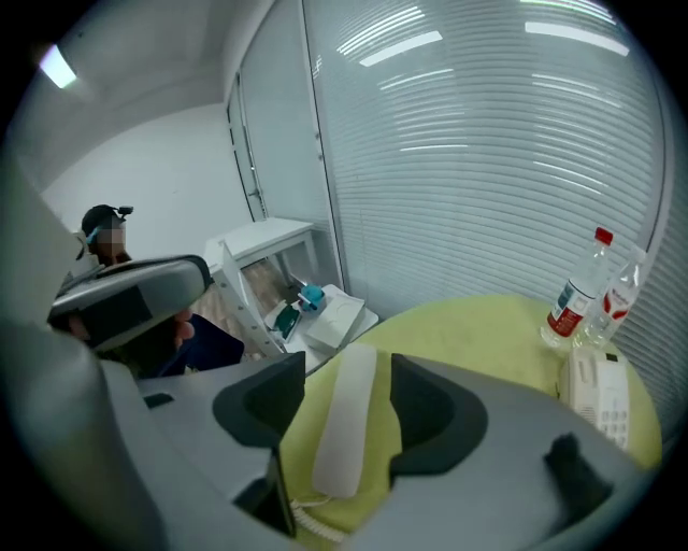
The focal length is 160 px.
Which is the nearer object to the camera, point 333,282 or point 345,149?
point 345,149

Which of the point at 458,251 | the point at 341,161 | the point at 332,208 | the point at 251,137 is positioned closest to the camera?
the point at 458,251

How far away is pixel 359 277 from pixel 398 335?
2.050 ft

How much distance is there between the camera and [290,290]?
5.540 feet

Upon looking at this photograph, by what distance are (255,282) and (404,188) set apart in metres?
2.01

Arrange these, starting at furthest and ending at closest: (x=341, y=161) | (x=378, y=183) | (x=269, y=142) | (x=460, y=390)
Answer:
(x=269, y=142) → (x=341, y=161) → (x=378, y=183) → (x=460, y=390)

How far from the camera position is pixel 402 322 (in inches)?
11.96

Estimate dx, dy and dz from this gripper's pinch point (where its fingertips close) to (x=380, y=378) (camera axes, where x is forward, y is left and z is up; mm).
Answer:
(113, -59, -107)

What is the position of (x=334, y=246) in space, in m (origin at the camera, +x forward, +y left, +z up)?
(0.874, 0.060, 0.146)

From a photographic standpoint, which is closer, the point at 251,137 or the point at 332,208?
the point at 332,208

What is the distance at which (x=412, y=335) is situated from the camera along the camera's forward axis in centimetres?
27.5

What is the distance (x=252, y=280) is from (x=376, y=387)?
7.172ft

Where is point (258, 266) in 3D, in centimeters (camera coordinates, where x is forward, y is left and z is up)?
(229.2, 133.1, 11.2)

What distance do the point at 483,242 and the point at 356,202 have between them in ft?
1.65

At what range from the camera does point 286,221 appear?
109.1cm

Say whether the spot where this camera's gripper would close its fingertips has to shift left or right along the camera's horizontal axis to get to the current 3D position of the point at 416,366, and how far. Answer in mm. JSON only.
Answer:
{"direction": "right", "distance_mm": 40}

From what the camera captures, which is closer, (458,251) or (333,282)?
(458,251)

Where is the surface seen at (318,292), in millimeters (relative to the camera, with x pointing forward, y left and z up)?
(727, 124, -84)

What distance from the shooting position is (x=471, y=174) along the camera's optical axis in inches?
12.68

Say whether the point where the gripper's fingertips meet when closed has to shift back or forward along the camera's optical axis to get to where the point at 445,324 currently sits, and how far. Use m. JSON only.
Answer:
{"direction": "forward", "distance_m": 0.173}

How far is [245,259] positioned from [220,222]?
1957 mm

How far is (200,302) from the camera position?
1685mm

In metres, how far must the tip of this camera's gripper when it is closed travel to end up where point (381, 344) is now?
0.19

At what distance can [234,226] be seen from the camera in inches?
83.00

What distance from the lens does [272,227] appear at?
97.6 cm

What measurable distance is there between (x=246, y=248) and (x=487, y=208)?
935 millimetres

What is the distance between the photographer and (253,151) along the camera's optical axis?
3.825 ft
